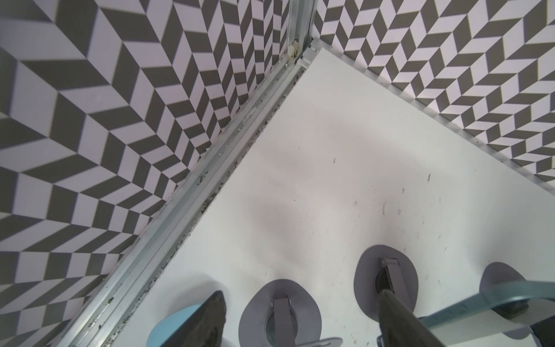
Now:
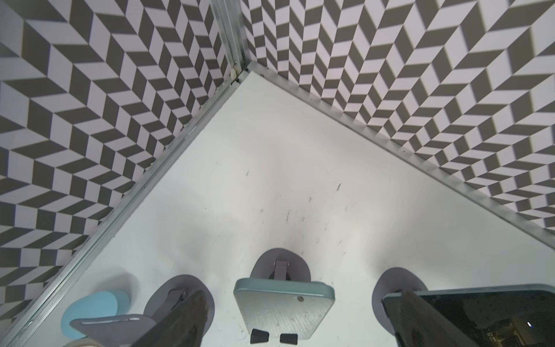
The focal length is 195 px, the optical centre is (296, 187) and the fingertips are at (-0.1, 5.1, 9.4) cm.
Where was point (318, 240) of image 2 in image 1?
[418, 234]
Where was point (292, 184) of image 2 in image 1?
[382, 174]
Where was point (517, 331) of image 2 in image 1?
out of view
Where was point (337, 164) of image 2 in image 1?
[422, 153]
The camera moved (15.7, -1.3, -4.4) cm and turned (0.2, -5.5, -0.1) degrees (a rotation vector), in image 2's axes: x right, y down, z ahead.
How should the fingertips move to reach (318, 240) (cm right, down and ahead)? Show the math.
In image 1: (418, 234)
Lens distortion: small
With the camera's turn undone = (418, 234) rotated by (-0.2, 5.5, 0.1) degrees = (446, 238)
Disparity in x = 446 − 318 = 128 px
Pixels from centre = 446 − 296 = 150 px
Depth = (focal length × move right − pixels from centre × move ahead) ÷ disparity = (195 × 15.7 − 150 × (-4.4)) ÷ 128 = (3061.5 − (-660)) ÷ 128 = 3721.5 ÷ 128 = 29.1 cm
Right of the camera ≈ 3.2 cm
Down from the camera ≈ 7.2 cm
From the fingertips = (right, down, depth) − fingertips = (3.2, 7.2, 29.1) − (-0.1, 5.1, 9.4) = (3.3, 2.1, 19.7) cm
Between the fingers? no
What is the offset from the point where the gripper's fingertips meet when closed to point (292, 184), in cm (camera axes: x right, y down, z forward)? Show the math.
In image 1: (382, 174)
Lens distortion: small
With the camera's turn undone = (382, 174) rotated by (-0.2, 5.5, 0.1) degrees = (405, 174)
Disparity in x = 405 − 292 = 113 px
Pixels from centre = 405 − 296 = 109 px
Depth = (focal length × move right − pixels from centre × move ahead) ÷ disparity = (195 × 15.7 − 109 × (-4.4)) ÷ 113 = (3061.5 − (-479.6)) ÷ 113 = 3541.1 ÷ 113 = 31.3 cm
Right of the camera = (x − centre x) × depth ÷ focal length = (292 − 296) × 31.3 ÷ 195 = -0.6 cm
Down from the camera = (y − centre y) × depth ÷ focal length = (184 − 187) × 31.3 ÷ 195 = -0.5 cm
From the fingertips = (right, down, depth) − fingertips = (-0.6, -0.5, 31.3) − (-0.1, 5.1, 9.4) = (-0.5, -5.6, 21.9) cm
Between the fingers? no
